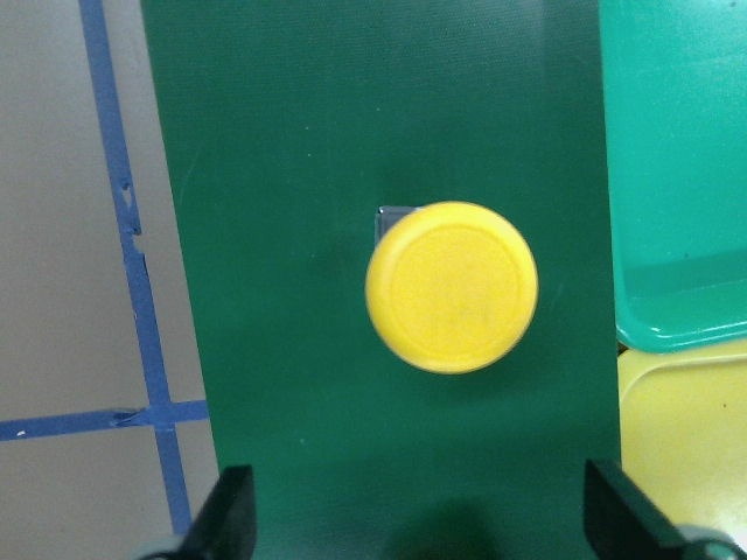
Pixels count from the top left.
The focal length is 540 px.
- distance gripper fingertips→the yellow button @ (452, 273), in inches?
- Estimated at 2.5 in.
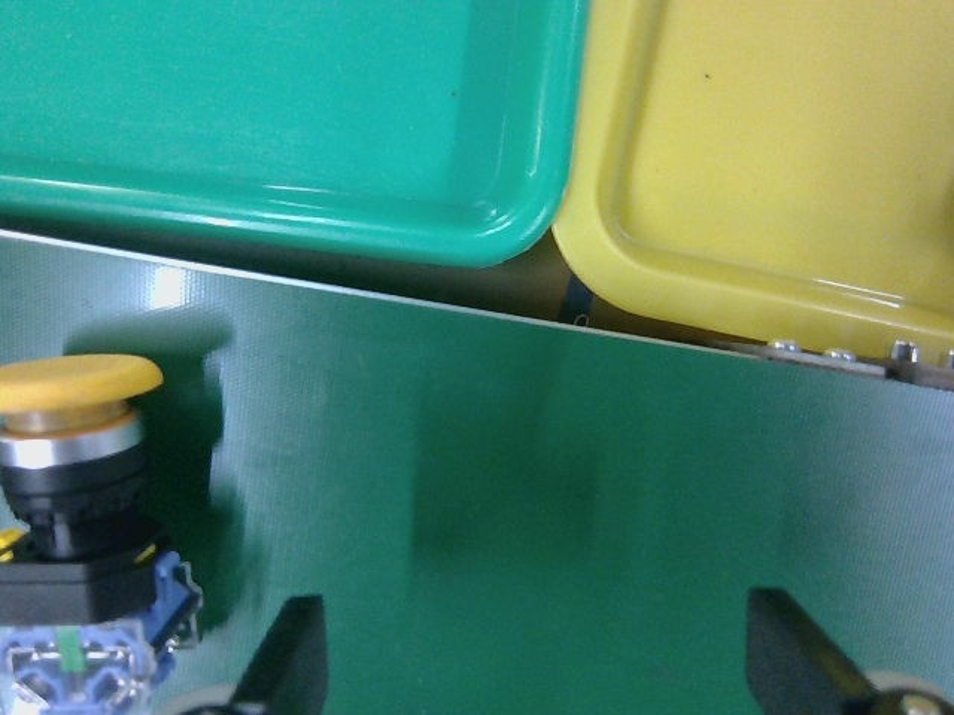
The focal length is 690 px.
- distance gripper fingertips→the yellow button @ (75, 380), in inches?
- Estimated at 4.4 in.
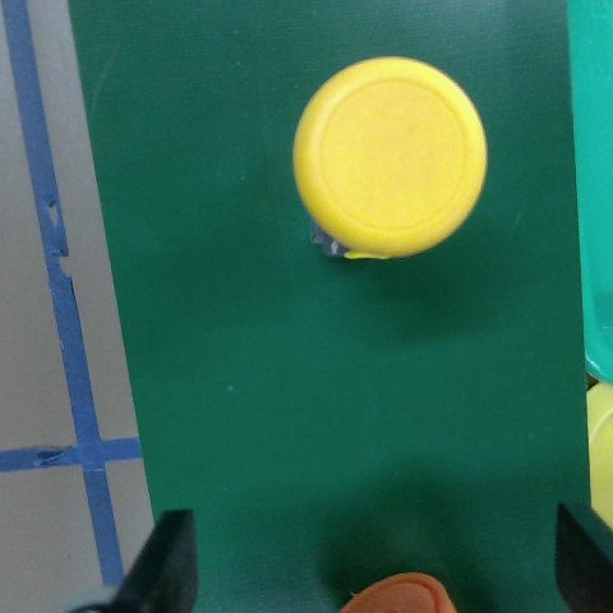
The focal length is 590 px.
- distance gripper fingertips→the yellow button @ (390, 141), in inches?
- Estimated at 3.9 in.
